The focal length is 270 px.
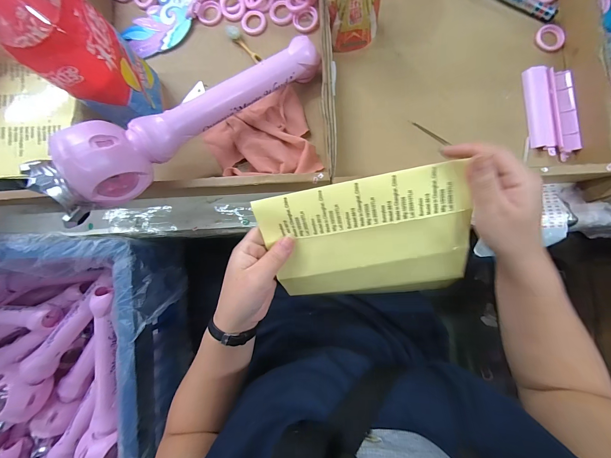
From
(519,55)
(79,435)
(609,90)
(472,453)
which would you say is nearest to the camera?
(472,453)

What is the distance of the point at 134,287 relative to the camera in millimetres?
376

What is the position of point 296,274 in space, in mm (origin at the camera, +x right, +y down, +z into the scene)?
(-11, 53, 308)

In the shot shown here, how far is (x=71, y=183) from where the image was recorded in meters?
0.267

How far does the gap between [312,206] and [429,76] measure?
290 millimetres

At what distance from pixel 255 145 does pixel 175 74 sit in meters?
0.194

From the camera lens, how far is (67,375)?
0.519 metres

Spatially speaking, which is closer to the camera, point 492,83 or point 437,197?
point 437,197

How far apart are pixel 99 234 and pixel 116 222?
2.6cm

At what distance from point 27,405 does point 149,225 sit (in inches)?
15.45

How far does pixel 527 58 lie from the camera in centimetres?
37.8

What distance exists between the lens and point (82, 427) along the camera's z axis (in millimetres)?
495

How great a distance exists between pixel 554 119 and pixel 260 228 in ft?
1.363

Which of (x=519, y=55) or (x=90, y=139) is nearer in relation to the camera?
(x=90, y=139)

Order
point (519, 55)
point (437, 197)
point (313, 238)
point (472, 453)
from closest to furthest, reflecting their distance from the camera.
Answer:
point (472, 453) < point (437, 197) < point (313, 238) < point (519, 55)

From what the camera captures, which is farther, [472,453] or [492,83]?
[492,83]

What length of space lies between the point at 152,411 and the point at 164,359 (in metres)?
0.078

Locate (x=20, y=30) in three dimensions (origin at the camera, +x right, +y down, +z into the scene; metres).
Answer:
(-0.301, -0.210, 0.284)

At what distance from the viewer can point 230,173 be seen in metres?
0.362

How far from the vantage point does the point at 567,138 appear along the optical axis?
1.186 ft

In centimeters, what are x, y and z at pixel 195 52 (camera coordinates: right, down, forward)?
(-17.3, -27.6, 42.0)

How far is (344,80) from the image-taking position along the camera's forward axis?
1.282 feet

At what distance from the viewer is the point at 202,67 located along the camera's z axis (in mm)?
420
